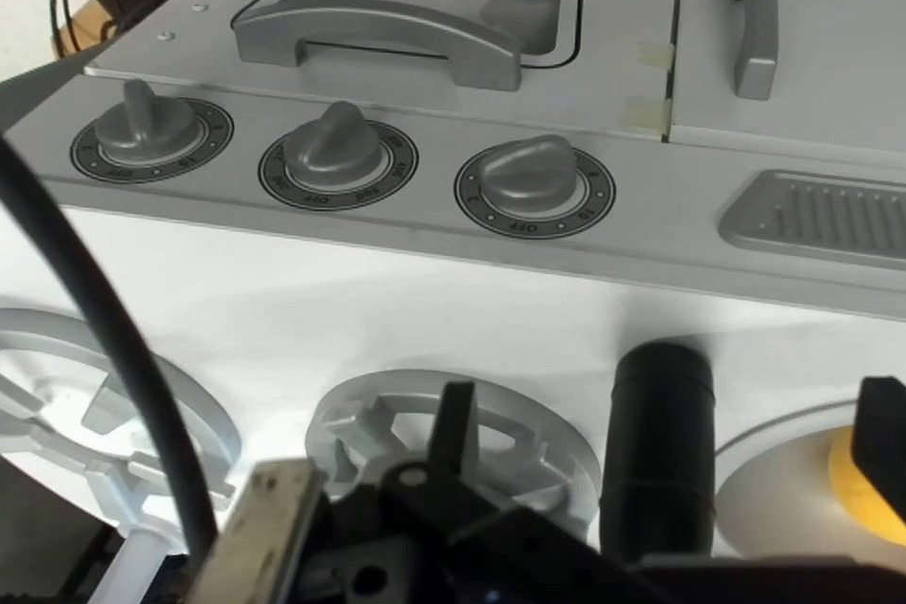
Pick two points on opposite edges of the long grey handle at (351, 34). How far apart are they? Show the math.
True span: about 12.4 cm
Edges: (235, 21), (520, 54)
Span in the image = sqrt((520 - 235)^2 + (54 - 21)^2) = 287 px
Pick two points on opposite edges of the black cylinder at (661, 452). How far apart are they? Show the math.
True span: about 3.2 cm
Edges: (607, 452), (713, 452)
Span in the image = 713 - 607 = 106 px
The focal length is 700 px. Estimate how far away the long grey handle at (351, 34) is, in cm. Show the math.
Depth = focal length * true span / span in the image = 700 * 12.4 / 287 = 30.2 cm
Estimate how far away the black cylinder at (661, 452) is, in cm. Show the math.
Depth = focal length * true span / span in the image = 700 * 3.2 / 106 = 21.1 cm
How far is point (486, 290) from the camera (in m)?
0.23
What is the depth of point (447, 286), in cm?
23.3
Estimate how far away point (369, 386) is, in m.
0.27
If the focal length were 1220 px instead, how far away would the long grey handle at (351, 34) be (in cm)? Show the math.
Depth = focal length * true span / span in the image = 1220 * 12.4 / 287 = 52.7 cm
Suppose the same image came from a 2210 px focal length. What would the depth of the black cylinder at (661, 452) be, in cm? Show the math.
Depth = focal length * true span / span in the image = 2210 * 3.2 / 106 = 66.7 cm
